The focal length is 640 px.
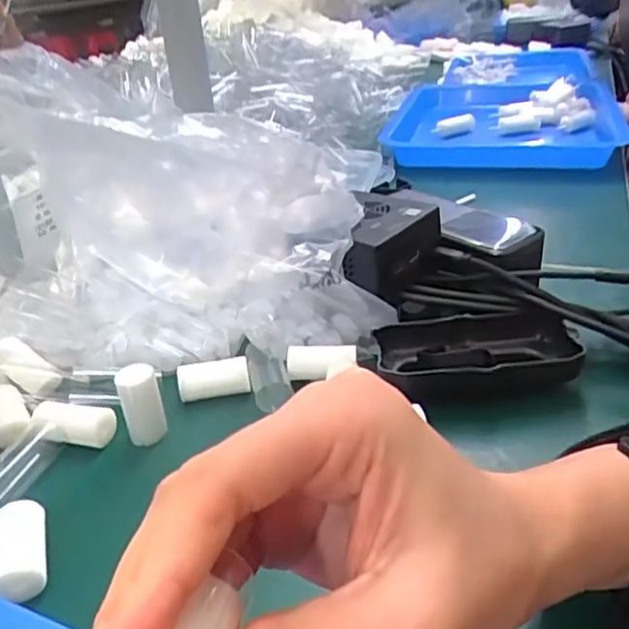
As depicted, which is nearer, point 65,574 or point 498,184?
point 65,574

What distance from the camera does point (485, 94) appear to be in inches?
37.22

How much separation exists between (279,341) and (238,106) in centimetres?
44.6

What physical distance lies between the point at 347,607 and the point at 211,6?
4.928 feet

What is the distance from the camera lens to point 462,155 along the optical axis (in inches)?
26.77

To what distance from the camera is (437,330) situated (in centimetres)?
37.9

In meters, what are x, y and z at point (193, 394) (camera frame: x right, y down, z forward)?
(-0.069, 0.045, 0.362)

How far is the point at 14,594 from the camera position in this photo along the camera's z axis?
0.256 meters

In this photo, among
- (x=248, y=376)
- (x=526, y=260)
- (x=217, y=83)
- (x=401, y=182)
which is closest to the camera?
(x=248, y=376)

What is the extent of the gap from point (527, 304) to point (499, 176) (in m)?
0.334

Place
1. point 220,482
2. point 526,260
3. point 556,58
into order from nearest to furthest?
point 220,482
point 526,260
point 556,58

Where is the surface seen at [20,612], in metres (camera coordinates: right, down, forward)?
(-0.095, 0.096, 0.207)

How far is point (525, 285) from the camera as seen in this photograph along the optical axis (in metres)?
0.377

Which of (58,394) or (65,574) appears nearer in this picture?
(65,574)

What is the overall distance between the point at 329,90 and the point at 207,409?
23.31 inches

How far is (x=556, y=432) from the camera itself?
0.329 metres

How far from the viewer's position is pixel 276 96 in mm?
755

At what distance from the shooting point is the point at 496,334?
37.7 centimetres

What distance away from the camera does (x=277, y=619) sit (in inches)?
5.31

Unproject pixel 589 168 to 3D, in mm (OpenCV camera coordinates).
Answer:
(294, -156, 682)

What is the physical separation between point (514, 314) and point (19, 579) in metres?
0.285

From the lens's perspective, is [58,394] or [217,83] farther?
[217,83]

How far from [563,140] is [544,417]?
55.1cm
